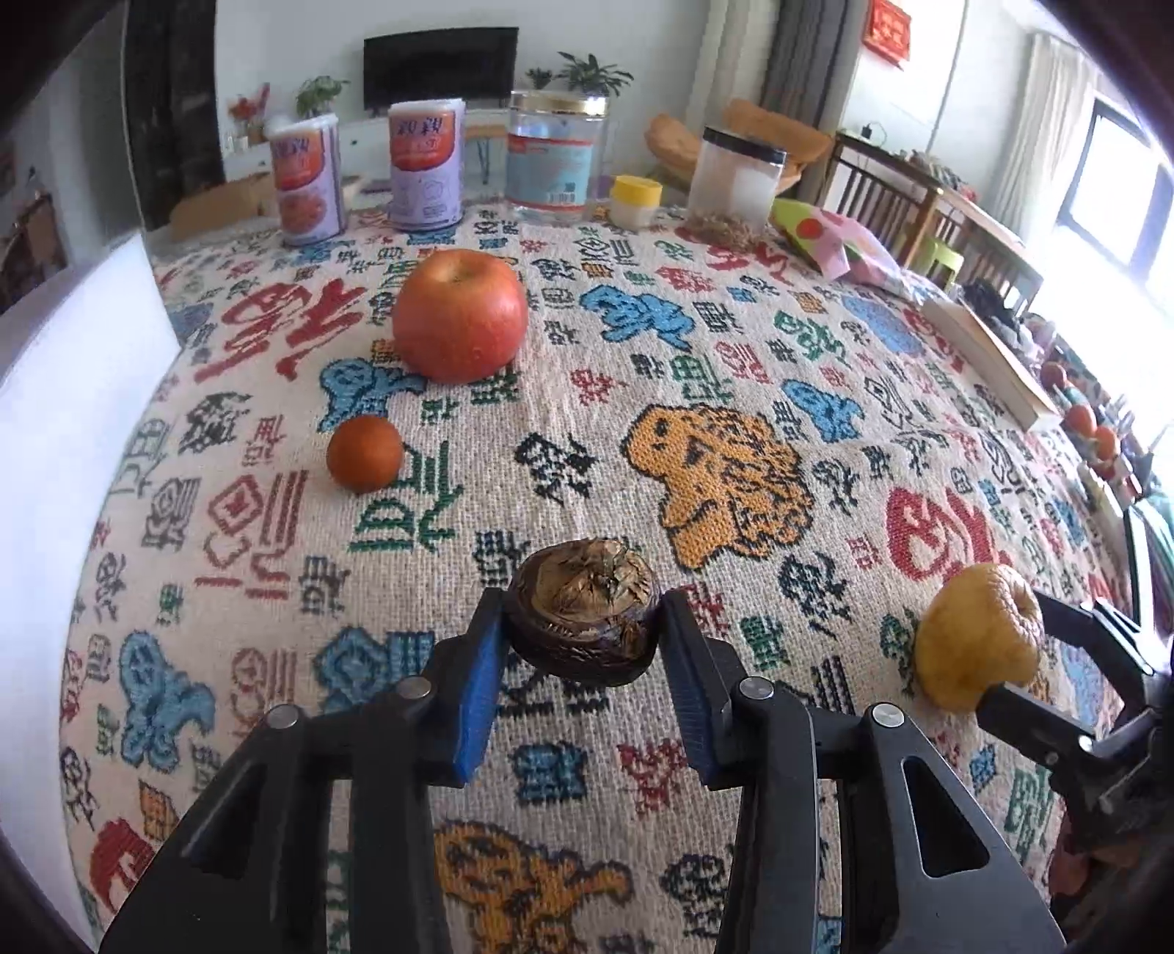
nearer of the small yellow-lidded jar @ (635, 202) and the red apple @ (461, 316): red apple
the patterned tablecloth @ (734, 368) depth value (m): 0.257
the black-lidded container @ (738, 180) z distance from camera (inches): 13.5
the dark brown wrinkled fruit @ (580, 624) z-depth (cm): 10.5
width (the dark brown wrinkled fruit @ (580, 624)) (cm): 3.8
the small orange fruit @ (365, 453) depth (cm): 15.8
